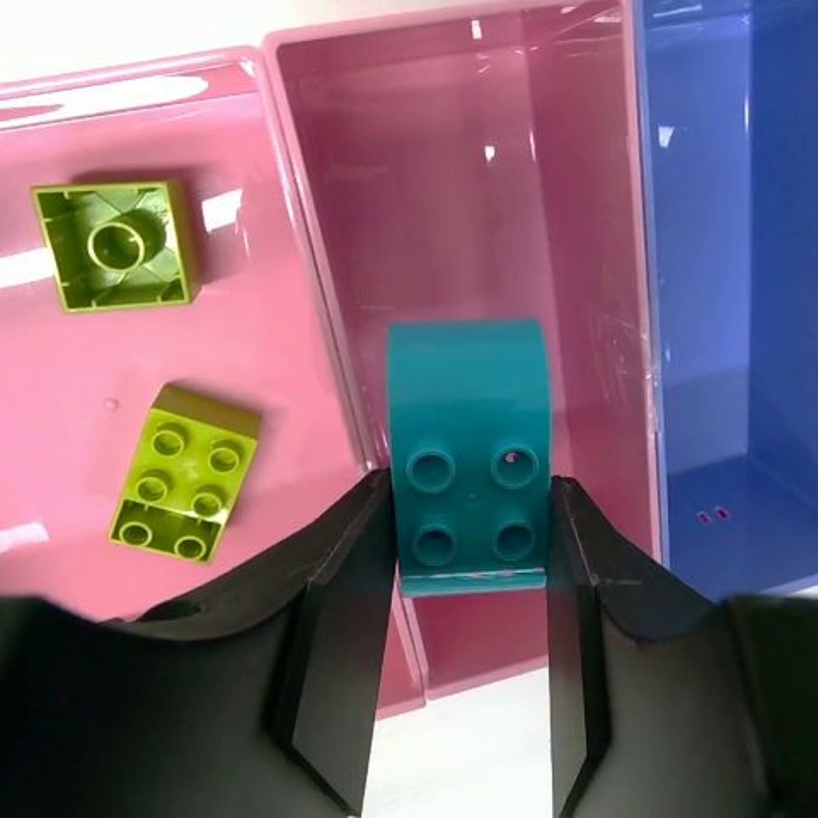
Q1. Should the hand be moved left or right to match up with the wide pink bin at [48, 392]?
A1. Looks like left.

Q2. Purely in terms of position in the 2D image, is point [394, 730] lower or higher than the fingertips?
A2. Point [394, 730] is lower in the 2D image.

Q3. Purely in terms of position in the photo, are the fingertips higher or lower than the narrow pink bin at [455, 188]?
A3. In the photo, the fingertips appear lower than the narrow pink bin at [455, 188].

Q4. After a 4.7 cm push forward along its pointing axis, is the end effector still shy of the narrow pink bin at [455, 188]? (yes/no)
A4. yes

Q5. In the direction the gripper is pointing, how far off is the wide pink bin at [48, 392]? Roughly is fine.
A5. Still 5 cm.

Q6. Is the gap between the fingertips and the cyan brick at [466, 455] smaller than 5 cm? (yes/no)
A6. yes

